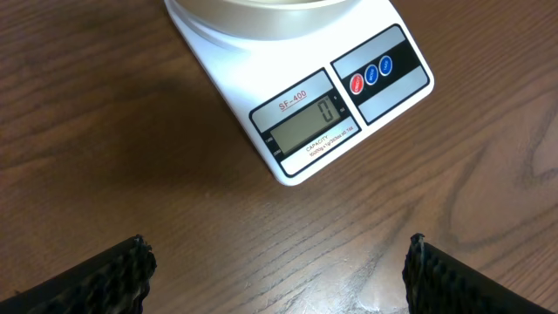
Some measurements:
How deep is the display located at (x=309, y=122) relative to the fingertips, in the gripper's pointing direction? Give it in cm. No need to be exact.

12 centimeters

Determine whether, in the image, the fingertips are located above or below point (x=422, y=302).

Above

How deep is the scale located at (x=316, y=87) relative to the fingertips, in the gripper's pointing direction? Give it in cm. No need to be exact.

14 centimeters

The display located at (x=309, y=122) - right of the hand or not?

Yes

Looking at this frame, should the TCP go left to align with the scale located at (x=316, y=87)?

No

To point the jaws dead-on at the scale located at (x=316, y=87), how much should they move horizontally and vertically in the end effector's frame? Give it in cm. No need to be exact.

Right by 3 centimeters, up by 3 centimeters

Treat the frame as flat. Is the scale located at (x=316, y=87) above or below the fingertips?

Above

